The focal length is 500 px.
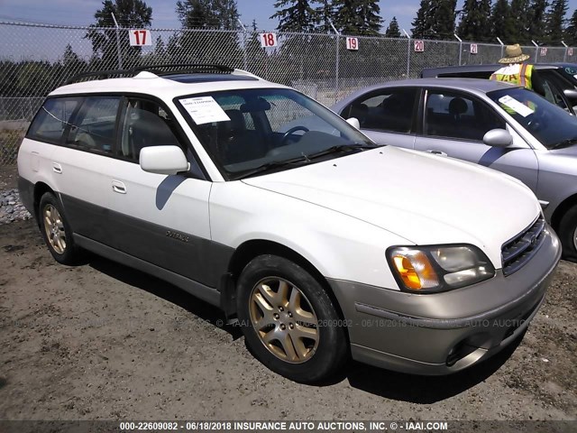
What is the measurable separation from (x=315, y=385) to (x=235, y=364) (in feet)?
1.79

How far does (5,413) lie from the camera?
2.72 meters

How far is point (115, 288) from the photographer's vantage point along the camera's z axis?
14.0 ft

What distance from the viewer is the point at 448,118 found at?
202 inches

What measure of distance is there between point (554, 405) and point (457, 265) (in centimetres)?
99

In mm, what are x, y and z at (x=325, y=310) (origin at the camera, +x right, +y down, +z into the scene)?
(189, 487, 2562)

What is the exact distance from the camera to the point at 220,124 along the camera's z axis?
130 inches

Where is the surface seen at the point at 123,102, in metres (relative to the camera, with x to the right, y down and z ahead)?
(-1.25, -0.86, 3.76)

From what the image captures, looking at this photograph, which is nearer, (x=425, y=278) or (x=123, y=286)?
(x=425, y=278)

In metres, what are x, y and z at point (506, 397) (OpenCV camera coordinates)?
(1.19, 0.98, 2.70)

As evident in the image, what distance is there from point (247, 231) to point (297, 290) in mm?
436

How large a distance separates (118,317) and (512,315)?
2740 mm

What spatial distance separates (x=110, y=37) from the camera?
28.9ft

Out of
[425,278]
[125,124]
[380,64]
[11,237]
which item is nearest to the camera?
[425,278]

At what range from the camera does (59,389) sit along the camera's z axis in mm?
2912

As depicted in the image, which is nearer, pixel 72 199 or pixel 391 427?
pixel 391 427

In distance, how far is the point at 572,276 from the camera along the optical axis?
162 inches

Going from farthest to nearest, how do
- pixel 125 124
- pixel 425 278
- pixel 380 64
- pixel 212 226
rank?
1. pixel 380 64
2. pixel 125 124
3. pixel 212 226
4. pixel 425 278

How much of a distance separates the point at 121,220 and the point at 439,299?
240cm

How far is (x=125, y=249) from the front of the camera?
378cm

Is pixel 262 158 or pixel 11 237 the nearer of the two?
pixel 262 158

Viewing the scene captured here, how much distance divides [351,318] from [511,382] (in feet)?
3.62

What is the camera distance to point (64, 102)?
4.50 metres
